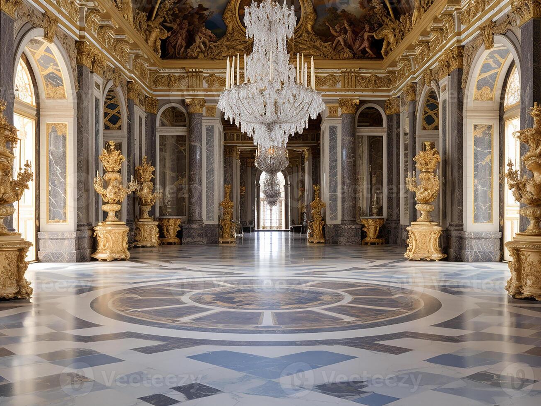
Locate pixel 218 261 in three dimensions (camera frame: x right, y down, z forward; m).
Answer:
(-1.20, 1.34, 12.87)

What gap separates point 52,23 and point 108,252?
16.7 feet

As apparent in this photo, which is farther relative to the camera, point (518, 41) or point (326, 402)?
point (518, 41)

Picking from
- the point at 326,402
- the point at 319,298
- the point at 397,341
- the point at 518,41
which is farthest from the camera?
the point at 518,41

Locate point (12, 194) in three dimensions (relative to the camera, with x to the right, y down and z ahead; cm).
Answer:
(-350, -12, 758)

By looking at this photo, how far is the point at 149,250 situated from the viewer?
1655 centimetres

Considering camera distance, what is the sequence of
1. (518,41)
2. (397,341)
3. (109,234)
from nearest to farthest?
(397,341), (518,41), (109,234)

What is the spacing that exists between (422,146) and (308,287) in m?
9.64

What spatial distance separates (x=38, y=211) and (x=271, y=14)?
22.3 ft

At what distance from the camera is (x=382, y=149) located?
2054 centimetres

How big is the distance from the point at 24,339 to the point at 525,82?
858 centimetres

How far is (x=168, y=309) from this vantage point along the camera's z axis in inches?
260

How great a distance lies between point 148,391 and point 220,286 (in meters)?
5.00

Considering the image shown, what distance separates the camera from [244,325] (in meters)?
5.67

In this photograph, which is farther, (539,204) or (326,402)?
(539,204)

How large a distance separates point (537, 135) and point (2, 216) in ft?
24.1

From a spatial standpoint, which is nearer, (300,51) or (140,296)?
(140,296)

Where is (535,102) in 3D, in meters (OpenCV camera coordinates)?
(3.98, -1.51, 8.33)

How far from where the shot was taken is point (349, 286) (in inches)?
338

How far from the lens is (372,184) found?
2041cm

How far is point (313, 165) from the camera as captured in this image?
28.9 m

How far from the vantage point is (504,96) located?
12.5 metres

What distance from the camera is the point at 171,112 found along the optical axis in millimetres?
20501
